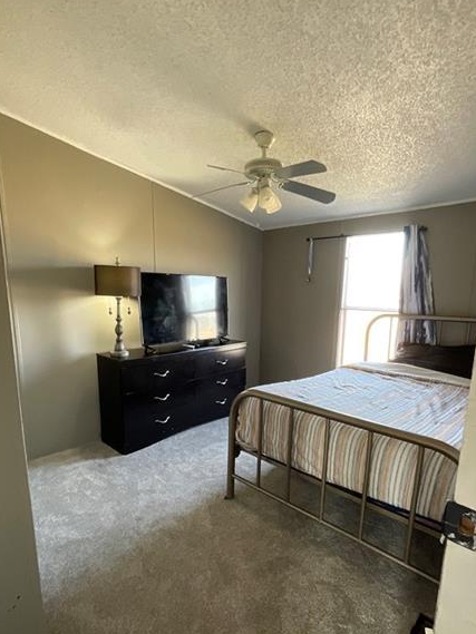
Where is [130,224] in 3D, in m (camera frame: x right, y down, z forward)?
(-1.02, -0.85, 3.49)

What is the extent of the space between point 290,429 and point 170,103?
6.89 ft

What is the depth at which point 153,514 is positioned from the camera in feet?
6.93

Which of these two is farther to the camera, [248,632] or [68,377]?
[68,377]

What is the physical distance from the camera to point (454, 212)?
3.55 metres

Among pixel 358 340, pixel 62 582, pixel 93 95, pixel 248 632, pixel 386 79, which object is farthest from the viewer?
pixel 358 340

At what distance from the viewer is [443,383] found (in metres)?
2.83

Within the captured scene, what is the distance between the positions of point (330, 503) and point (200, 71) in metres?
2.69

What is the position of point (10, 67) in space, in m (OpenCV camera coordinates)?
(-1.30, -1.40, 2.21)

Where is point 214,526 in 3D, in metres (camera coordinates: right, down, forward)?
(-0.14, 1.29, 1.99)

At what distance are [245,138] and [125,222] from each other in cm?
143

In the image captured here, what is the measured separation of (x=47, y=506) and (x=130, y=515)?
0.60 metres

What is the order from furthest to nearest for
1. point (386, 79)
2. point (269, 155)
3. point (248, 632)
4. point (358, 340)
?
point (358, 340), point (269, 155), point (386, 79), point (248, 632)

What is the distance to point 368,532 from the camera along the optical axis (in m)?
1.98

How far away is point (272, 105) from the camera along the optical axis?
2.20m

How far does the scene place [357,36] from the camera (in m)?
1.64

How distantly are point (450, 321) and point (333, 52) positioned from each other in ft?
8.85

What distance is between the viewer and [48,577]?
1.60 meters

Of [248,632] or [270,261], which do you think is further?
[270,261]

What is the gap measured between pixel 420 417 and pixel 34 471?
2.84 metres

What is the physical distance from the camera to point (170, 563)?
1696 millimetres

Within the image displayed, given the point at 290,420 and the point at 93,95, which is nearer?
the point at 290,420

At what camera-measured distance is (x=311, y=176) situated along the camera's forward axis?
10.4 feet
